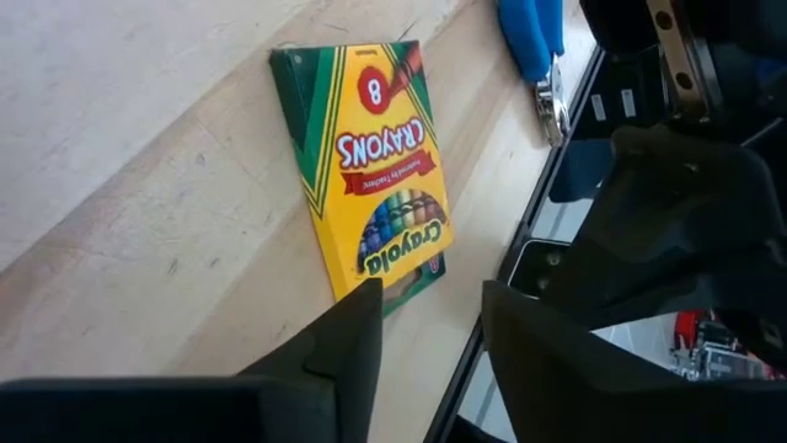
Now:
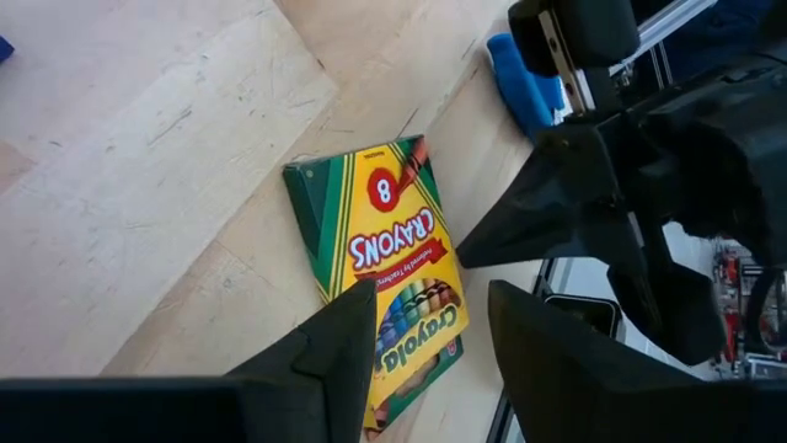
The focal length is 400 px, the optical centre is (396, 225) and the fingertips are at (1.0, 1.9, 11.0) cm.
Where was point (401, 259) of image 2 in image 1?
[389, 165]
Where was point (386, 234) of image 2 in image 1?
[375, 137]
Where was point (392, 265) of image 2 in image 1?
[380, 169]
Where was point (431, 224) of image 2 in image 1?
[421, 135]
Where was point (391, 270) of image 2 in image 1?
[378, 174]
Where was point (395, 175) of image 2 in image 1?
[387, 77]
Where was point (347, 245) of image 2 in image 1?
[334, 141]
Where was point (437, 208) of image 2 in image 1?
[427, 120]
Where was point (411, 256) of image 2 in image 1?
[399, 164]
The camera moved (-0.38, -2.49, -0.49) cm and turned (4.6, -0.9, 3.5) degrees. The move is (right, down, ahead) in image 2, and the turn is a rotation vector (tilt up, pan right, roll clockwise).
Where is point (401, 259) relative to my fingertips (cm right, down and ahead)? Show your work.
In image 1: (389, 165)
Lens distortion: small
Corrected for the turn = (389, 165) rotated by (-4.6, 0.9, -3.5) degrees = (393, 198)
Parallax in y = 198 - 259 = -61 px
Pixels from centre = 198 - 225 = -27 px
Depth = (focal length * move down - pixels from centre * move ahead) / parallax = (400 * (-2.49) - (-27) * (-0.49)) / (-61) = (-996 - 13.23) / (-61) = -1009.23 / (-61) = 16.5 cm
Right of the camera = (x - centre x) * depth / focal length = (401 - 396) * 16.5 / 400 = 0.2 cm
Down from the camera = (y - centre y) * depth / focal length = (259 - 225) * 16.5 / 400 = 1.4 cm
From the fingertips = (right, down, depth) - fingertips = (0.2, 1.4, 16.5) - (1.0, 1.9, 11.0) = (-0.8, -0.5, 5.5) cm
Between the fingers? no
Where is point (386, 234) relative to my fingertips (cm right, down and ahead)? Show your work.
In image 1: (375, 137)
Lens distortion: small
Corrected for the turn = (375, 137) rotated by (-4.6, 0.9, -3.5) degrees = (377, 171)
Parallax in y = 171 - 234 = -63 px
Pixels from centre = 171 - 225 = -54 px
Depth = (focal length * move down - pixels from centre * move ahead) / parallax = (400 * (-2.49) - (-54) * (-0.49)) / (-63) = (-996 - 26.46) / (-63) = -1022.46 / (-63) = 16.2 cm
Right of the camera = (x - centre x) * depth / focal length = (386 - 396) * 16.2 / 400 = -0.4 cm
Down from the camera = (y - centre y) * depth / focal length = (234 - 225) * 16.2 / 400 = 0.4 cm
From the fingertips = (right, down, depth) - fingertips = (-0.4, 0.4, 16.2) - (1.0, 1.9, 11.0) = (-1.4, -1.5, 5.2) cm
Between the fingers? no
